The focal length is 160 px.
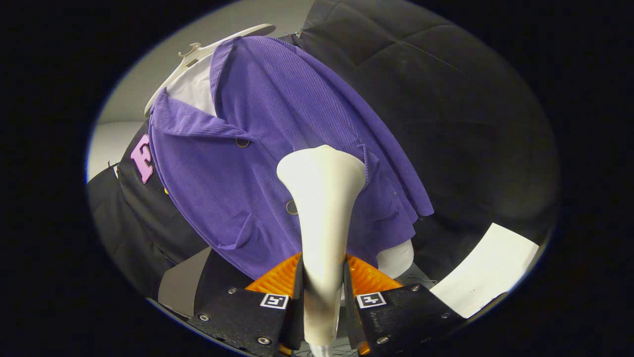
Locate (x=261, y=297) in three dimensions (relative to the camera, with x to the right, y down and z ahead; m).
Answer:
(-0.033, 0.069, 0.062)

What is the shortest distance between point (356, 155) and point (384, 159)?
5.3 centimetres

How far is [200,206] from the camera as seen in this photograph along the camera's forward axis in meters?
0.204

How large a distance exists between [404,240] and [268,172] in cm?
26.1

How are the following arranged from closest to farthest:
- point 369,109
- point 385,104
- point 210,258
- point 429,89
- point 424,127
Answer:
point 369,109
point 210,258
point 429,89
point 424,127
point 385,104

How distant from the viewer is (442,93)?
341 millimetres

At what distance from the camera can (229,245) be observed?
22.3 cm

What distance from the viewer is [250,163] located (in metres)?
0.196

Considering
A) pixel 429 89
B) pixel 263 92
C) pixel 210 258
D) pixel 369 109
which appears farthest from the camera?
pixel 429 89

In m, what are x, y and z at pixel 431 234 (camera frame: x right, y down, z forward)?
(0.661, 0.341, 0.781)

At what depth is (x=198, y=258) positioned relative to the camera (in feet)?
0.991

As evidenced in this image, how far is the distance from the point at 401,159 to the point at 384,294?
21.5 cm

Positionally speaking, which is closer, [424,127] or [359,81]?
[424,127]

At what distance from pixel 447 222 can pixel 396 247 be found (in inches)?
25.03

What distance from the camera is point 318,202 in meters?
0.126

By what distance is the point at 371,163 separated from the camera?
7.99 inches

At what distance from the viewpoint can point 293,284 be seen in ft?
0.289

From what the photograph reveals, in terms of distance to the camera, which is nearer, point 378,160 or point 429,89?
point 378,160

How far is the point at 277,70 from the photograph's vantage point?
16.4cm

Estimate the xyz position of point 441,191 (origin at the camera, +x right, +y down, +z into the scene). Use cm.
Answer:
(54.4, 3.1, 59.5)

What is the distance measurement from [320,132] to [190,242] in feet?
2.733

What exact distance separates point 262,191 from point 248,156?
57mm
